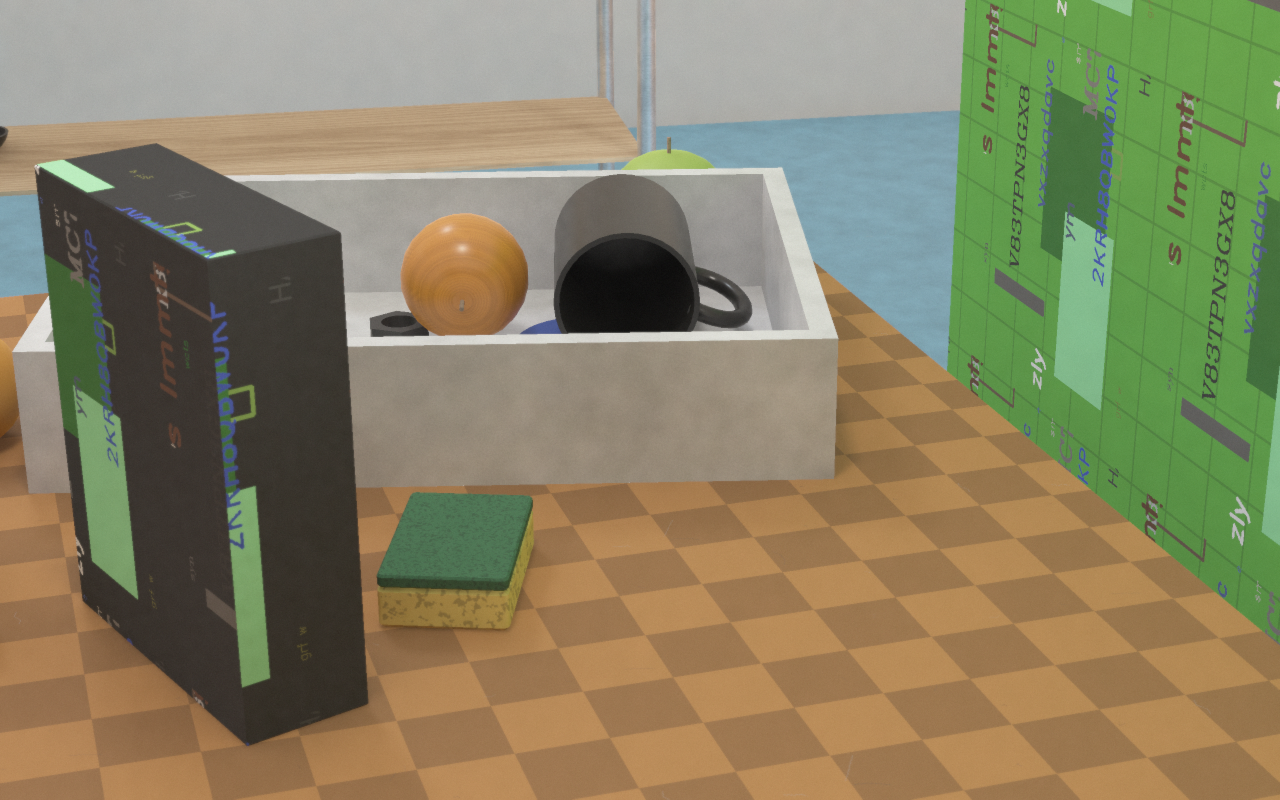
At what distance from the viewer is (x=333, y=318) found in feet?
2.767

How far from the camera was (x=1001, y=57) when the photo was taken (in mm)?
1471

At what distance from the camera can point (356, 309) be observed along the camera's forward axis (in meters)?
1.345

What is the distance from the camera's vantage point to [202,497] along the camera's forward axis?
857 mm

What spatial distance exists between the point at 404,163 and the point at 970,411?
1.357 meters

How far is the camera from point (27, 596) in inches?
39.43

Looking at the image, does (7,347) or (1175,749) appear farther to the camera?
(7,347)

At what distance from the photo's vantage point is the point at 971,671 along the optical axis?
93.3 centimetres

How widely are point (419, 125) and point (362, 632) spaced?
1.763m

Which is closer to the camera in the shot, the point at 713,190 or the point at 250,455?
the point at 250,455

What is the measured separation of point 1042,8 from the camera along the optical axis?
4.619 ft

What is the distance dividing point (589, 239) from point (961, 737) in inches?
16.81

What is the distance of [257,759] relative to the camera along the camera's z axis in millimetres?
871

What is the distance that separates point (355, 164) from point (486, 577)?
1550 millimetres

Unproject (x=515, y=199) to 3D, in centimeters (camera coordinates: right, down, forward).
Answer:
(-7.6, -12.2, 135.5)

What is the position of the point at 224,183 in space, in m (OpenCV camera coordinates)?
(-0.166, -0.087, 0.892)

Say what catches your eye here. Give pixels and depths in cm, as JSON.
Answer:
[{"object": "box", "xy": [209, 432], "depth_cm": 83.7}, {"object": "mug", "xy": [631, 267], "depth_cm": 133.0}]

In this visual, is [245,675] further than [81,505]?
No
